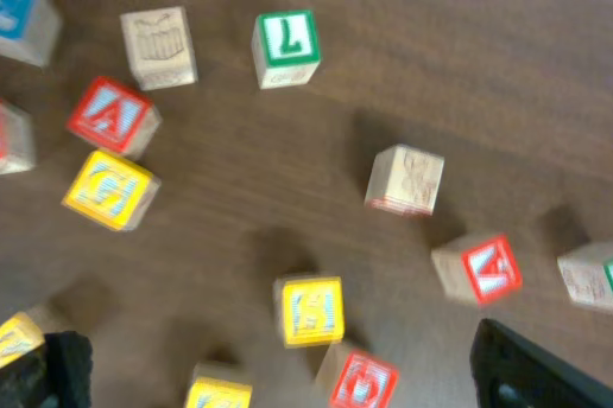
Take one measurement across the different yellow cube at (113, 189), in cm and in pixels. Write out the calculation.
Physical span ≈ 3.5 cm
Opposite edges: (97, 220), (128, 161)
Span in pixels = √((128 - 97)² + (220 - 161)²) = 67 px
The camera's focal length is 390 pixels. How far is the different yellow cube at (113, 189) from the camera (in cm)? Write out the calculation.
Depth = focal length · physical span / span in pixels = 390 · 3.5 / 67 = 20.4 cm
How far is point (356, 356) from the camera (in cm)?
20.8
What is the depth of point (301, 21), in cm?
21.7
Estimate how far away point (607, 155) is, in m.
0.269
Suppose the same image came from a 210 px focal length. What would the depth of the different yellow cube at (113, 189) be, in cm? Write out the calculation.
Depth = focal length · physical span / span in pixels = 210 · 3.5 / 67 = 11.0 cm
